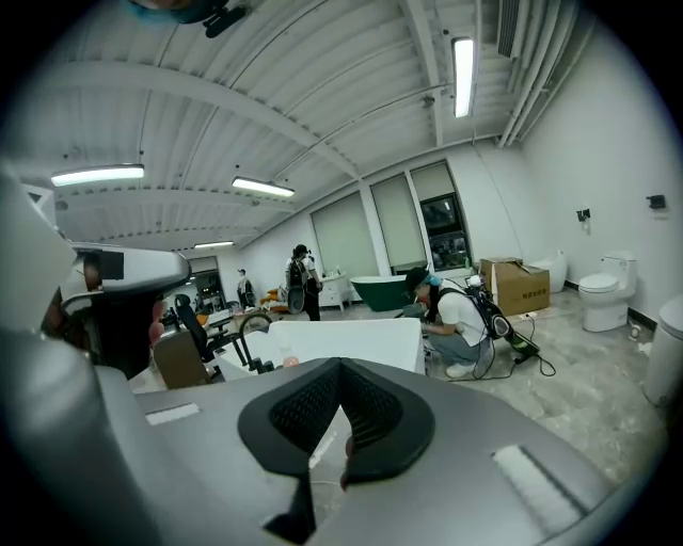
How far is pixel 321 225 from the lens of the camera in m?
3.95

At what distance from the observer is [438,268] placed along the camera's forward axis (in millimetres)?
2894

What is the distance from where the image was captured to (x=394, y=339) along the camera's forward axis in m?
0.79

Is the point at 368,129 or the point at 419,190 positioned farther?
the point at 419,190

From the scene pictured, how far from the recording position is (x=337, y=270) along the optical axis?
3.65 meters

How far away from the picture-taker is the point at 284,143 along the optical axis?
5.942 ft

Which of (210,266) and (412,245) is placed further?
(210,266)

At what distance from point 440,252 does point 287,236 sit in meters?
3.87

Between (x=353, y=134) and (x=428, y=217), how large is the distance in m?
1.99

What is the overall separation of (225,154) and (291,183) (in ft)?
4.85

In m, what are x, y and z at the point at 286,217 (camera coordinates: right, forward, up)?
(-1.504, 4.150, 1.610)

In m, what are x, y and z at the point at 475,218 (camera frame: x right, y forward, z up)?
(2.365, 2.268, 1.016)

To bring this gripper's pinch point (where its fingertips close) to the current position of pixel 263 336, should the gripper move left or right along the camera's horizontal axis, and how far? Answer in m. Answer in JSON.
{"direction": "left", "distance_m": 0.727}

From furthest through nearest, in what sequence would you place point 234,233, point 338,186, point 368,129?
point 234,233 → point 338,186 → point 368,129

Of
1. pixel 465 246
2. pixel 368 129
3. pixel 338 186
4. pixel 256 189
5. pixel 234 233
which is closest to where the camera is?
pixel 368 129

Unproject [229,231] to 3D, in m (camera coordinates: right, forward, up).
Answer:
(-3.214, 4.028, 1.262)

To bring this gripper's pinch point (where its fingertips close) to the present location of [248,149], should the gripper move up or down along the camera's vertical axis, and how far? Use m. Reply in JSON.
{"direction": "up", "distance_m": 1.765}

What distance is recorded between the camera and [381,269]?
3.31 meters

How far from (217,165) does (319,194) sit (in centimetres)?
223.1

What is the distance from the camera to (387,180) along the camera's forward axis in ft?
9.84

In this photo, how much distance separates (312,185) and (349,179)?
817 millimetres

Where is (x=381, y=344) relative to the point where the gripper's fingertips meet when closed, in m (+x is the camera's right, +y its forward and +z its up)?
(0.212, 0.665, -0.302)

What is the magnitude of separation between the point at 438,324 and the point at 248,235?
17.238 feet

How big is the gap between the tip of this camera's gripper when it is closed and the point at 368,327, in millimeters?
971

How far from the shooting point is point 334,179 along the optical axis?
321.4cm

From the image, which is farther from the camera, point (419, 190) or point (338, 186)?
point (338, 186)

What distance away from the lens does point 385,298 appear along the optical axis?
8.871 feet
